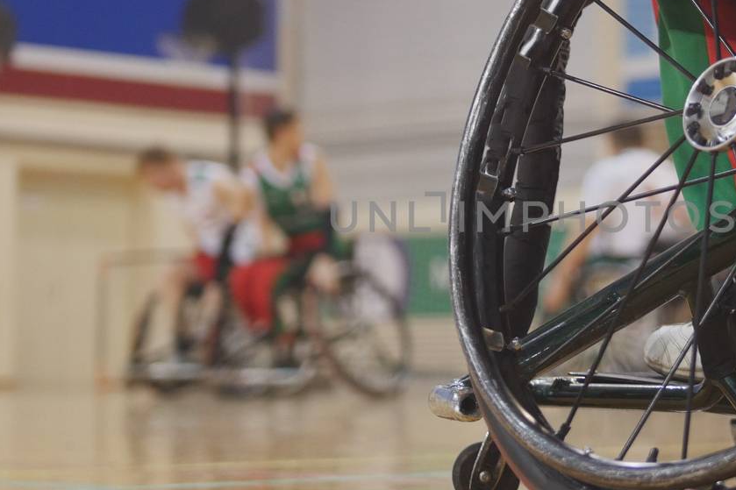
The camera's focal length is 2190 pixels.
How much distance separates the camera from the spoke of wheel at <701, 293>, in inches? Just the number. 75.2
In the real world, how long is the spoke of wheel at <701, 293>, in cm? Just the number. 26.4
